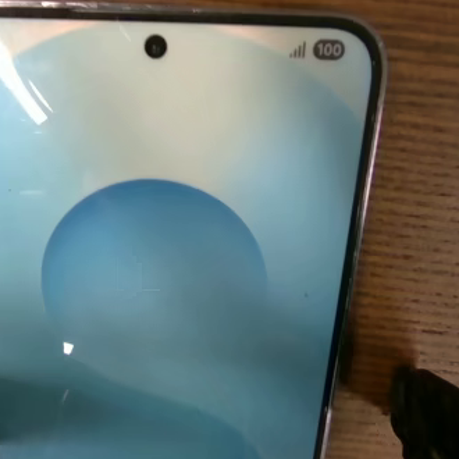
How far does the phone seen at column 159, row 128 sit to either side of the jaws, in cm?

left: 0.6 cm

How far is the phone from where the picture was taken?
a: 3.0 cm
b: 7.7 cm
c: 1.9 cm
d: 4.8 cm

b

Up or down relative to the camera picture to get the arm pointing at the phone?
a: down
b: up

b

